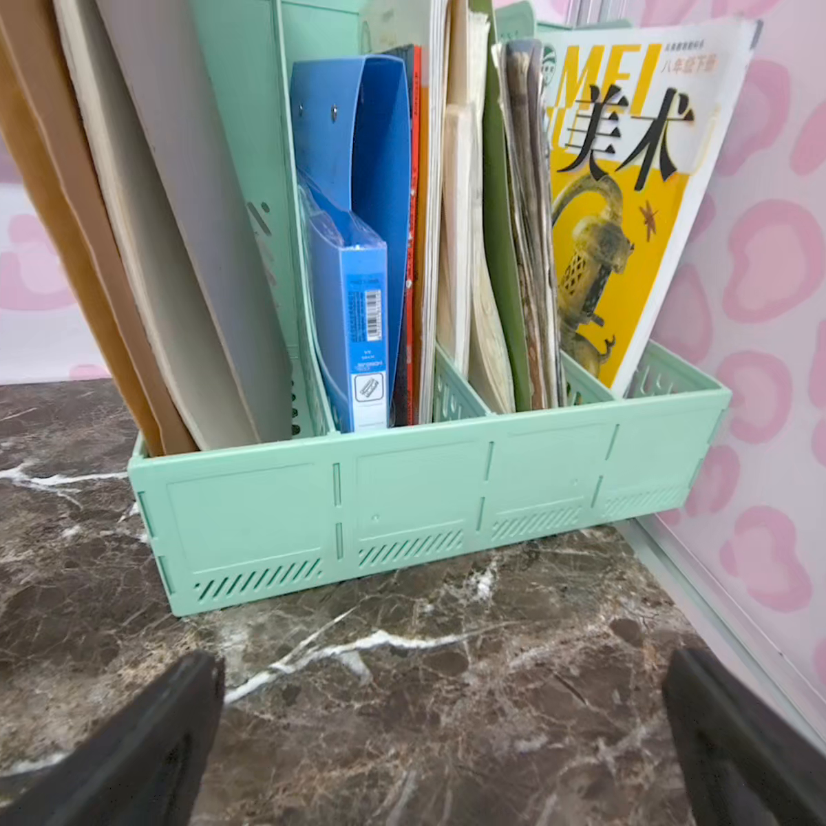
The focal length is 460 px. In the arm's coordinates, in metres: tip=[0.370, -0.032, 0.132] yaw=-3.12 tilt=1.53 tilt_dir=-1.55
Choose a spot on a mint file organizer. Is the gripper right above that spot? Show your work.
Mint file organizer: at (425, 502)
Spot straight below the gripper: below the image
Gap right in the image ≈ -0.004 m
Gap up in the image ≈ 0.135 m
Image right, in the arm's axes = (cos(yaw), sin(yaw)) = (cos(-3.12), sin(-3.12)) = (-1.000, -0.022)
Image up, in the arm's axes = (-sin(yaw), cos(yaw)) = (0.022, -1.000)
Move = gap right × image right + gap up × image up = -0.004 × (-1.000, -0.022) + 0.135 × (0.022, -1.000) = (0.007, -0.135) m
Goal = tip + move = (0.370, -0.032) + (0.007, -0.135) = (0.377, -0.167) m
Distance to move = √(0.007² + (-0.135)²) = 0.135 m
Lined up (within 0.02 m)? 0.135 ≥ 0.02, so no
